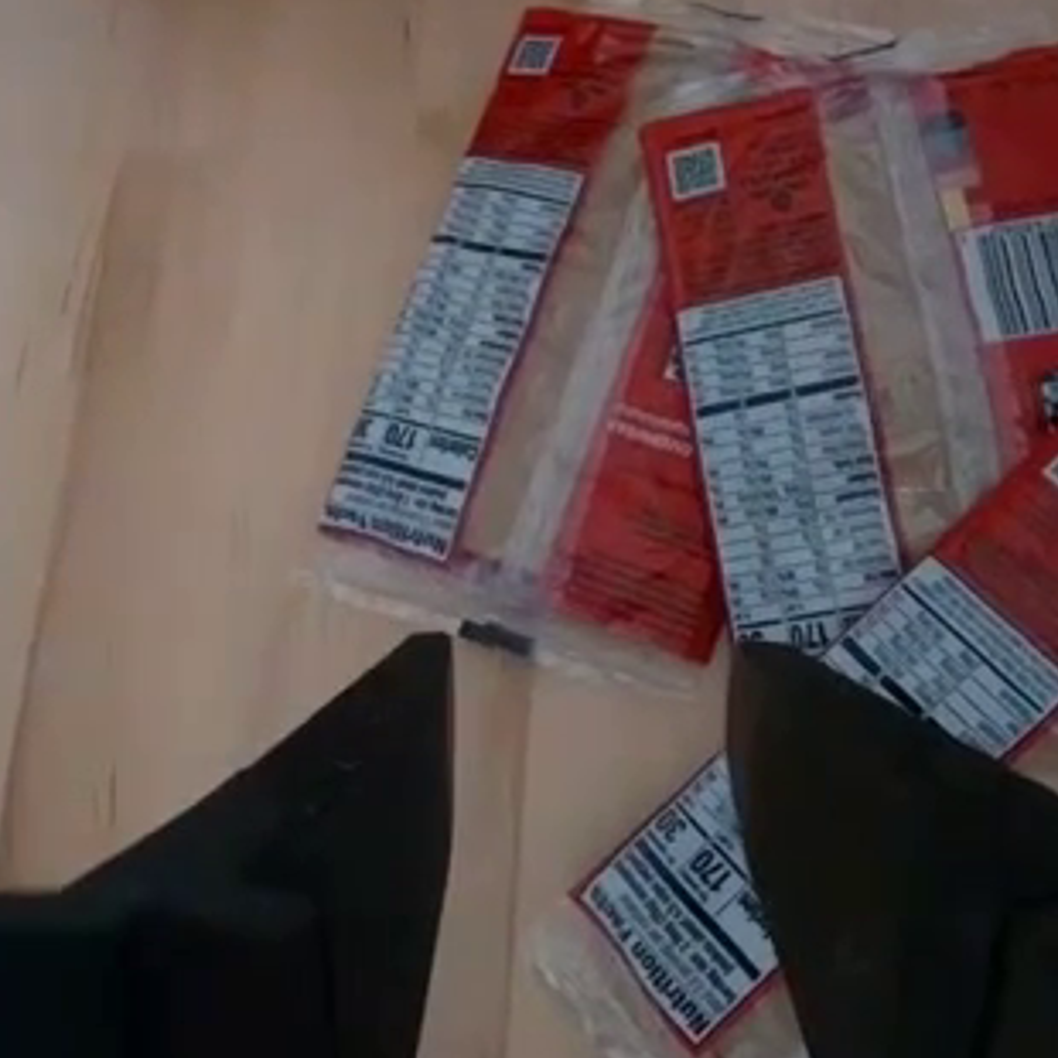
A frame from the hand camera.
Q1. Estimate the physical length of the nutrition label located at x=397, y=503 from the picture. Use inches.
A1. 4.2

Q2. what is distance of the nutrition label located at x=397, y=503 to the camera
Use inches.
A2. 10.7

